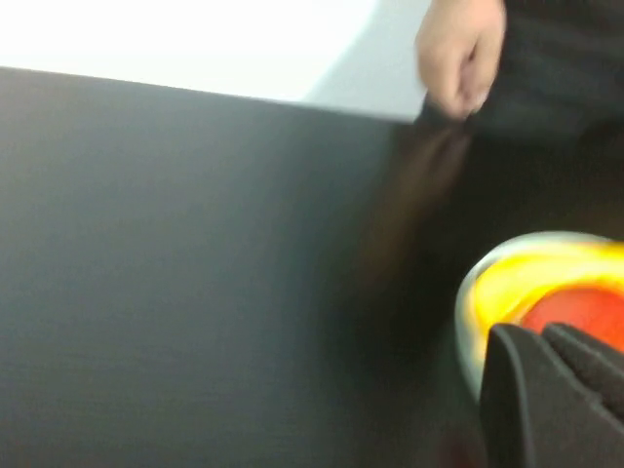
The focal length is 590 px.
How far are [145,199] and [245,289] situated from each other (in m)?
0.12

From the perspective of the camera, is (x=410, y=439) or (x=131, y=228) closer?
(x=410, y=439)

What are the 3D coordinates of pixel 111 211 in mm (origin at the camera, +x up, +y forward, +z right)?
(22, 422, -140)

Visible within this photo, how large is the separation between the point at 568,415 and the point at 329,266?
0.31 metres

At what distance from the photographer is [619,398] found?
0.09 m

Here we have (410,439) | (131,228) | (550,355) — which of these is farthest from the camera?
(131,228)

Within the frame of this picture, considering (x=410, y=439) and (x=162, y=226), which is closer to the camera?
(x=410, y=439)

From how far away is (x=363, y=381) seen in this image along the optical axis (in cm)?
31.3

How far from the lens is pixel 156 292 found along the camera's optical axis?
0.36m

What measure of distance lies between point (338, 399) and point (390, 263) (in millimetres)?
113

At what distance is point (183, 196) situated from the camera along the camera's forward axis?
43.8cm

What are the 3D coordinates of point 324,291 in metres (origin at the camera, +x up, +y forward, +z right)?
(-0.031, 0.365, 0.010)

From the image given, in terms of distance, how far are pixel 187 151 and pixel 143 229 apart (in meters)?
0.11

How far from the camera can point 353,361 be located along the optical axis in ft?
1.06

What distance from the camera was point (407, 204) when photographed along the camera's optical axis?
43.9 cm

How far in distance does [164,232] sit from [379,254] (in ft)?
0.48

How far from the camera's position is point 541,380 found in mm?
86

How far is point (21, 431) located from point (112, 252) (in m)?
0.13

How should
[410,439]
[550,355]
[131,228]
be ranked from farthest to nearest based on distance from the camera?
[131,228], [410,439], [550,355]

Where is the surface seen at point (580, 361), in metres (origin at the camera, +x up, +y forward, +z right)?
(-0.019, 0.094, 0.043)

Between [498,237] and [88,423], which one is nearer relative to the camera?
[88,423]

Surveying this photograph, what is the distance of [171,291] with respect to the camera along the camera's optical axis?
36.0 cm

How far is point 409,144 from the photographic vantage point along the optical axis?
0.51 m
